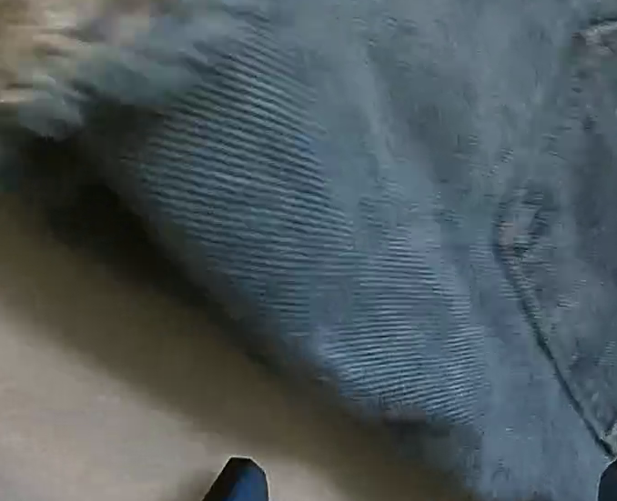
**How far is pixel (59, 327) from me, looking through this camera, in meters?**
0.097 meters

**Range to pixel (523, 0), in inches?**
4.4 inches

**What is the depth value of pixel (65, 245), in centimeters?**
9.3 centimeters

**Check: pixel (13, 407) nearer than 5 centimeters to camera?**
no

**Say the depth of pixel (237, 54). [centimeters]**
7.7 centimeters

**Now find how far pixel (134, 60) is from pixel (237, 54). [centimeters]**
1.5 centimeters

